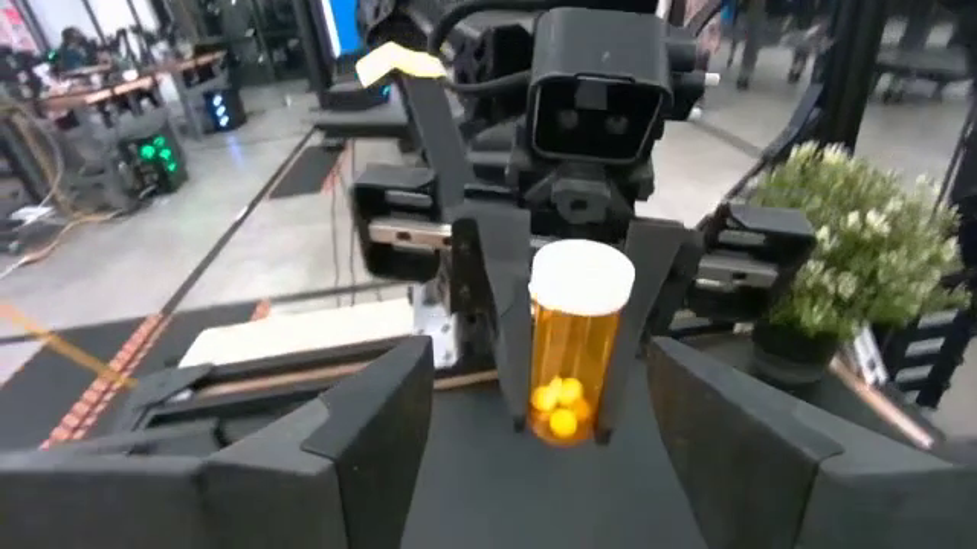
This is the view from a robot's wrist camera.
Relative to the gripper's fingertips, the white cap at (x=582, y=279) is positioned 1cm to the right, 1cm up and 2cm forward.
